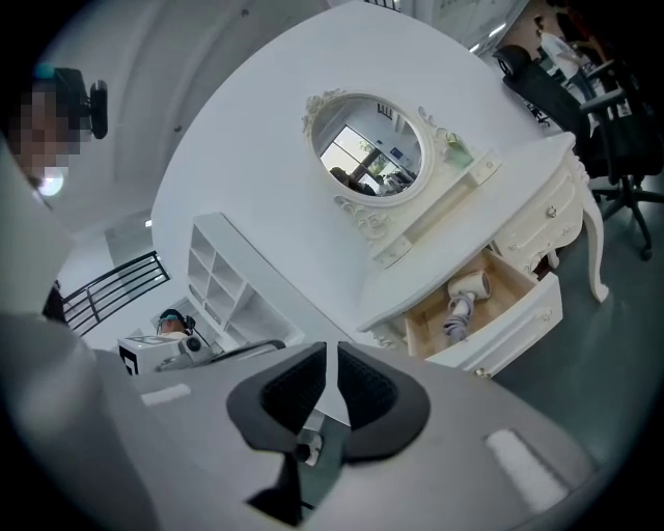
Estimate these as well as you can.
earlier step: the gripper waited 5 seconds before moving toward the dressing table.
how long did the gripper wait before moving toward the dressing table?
it waited 5 seconds.

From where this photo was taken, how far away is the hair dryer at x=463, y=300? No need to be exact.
About 12 in

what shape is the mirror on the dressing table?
the mirror is round, close to an oval.

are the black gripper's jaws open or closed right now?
slightly open

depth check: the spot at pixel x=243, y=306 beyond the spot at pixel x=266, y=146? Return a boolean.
True

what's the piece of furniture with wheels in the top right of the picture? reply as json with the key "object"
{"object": "office chair"}

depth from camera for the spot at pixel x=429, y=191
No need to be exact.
About 23 in

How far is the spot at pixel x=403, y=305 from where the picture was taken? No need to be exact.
About 16 in

